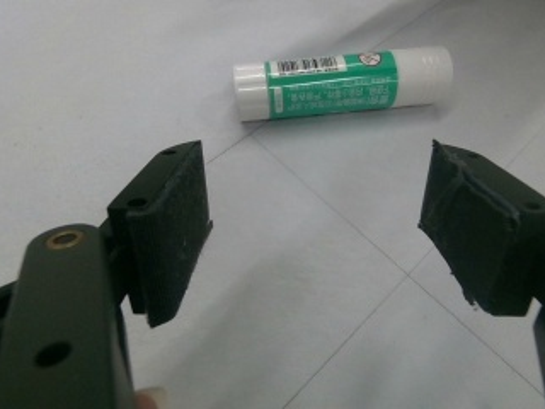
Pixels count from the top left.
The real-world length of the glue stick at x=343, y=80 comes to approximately 9.5 cm.
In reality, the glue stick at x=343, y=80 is 2.4 cm wide.
